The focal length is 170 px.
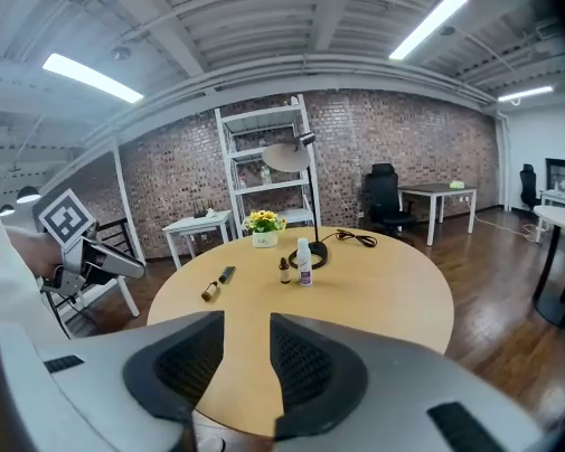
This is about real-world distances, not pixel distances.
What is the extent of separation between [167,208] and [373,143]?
3538 mm

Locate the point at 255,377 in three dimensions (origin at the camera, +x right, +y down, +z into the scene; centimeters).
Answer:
(-3.5, 26.1, 22.9)

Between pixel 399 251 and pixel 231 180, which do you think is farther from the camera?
pixel 231 180

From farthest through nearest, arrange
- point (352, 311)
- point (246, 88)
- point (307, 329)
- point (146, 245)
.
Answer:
point (146, 245)
point (246, 88)
point (352, 311)
point (307, 329)

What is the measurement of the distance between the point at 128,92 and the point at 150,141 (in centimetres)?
125.8

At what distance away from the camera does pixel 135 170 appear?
7.349 ft

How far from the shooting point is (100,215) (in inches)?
90.67

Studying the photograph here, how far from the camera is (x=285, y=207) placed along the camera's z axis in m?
2.571

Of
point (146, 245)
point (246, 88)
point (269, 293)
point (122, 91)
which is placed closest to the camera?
point (269, 293)

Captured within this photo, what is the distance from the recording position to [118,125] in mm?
1647

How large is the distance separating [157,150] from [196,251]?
188.4 cm

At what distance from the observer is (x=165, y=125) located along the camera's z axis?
6.977 feet

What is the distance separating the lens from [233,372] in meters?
0.237

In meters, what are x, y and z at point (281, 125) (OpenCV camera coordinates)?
(0.024, -1.430, 2.234)

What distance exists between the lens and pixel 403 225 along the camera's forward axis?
191.8 centimetres

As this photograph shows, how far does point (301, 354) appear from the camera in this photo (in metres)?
0.079

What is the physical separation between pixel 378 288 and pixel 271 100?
2728 millimetres

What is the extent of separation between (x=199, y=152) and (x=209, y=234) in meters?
1.328

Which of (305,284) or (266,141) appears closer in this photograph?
(305,284)

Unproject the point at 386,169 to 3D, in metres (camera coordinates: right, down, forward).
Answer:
(1.453, -0.764, 2.164)

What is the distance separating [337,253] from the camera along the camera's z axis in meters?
0.670

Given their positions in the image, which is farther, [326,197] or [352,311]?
[326,197]

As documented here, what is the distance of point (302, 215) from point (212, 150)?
1666mm
